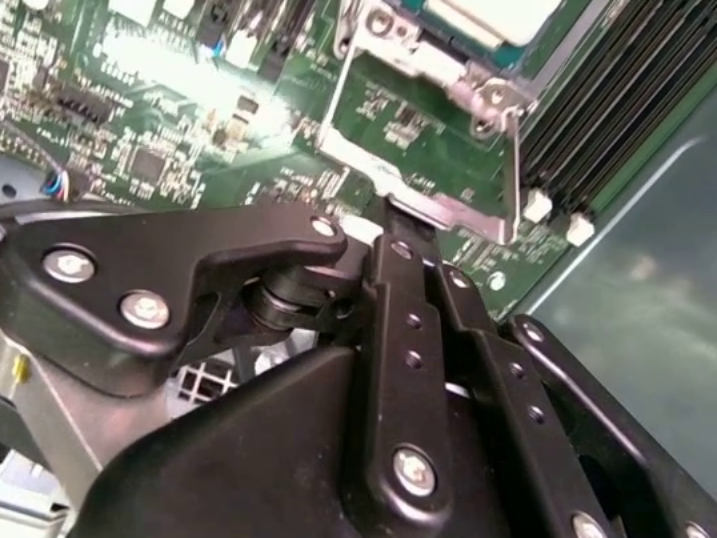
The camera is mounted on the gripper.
Is the spot at (333, 377) nearer the camera than the spot at (599, 313), or is it the reverse?
Answer:
The spot at (333, 377) is closer.
Is the spot at (261, 312) farther from the camera than the spot at (477, 11)?
Answer:
no
What's the distance from my viewpoint to the spot at (705, 96)? Use mm.
Answer:
The camera is 186 mm from the spot at (705, 96).
Work out how far the spot at (284, 160) is from the camera's viewpoint. Use mm.
Answer:
It's roughly 196 mm from the lens.
Report the depth value at the spot at (525, 41). Use mm.
Answer:
Its depth is about 165 mm.
Distance, the spot at (599, 313) to the spot at (261, 312)? Use mm.
Answer:
It's about 137 mm.
Any idea how far the spot at (284, 160) is from the spot at (333, 377)? Use mm.
Answer:
Roughly 129 mm.
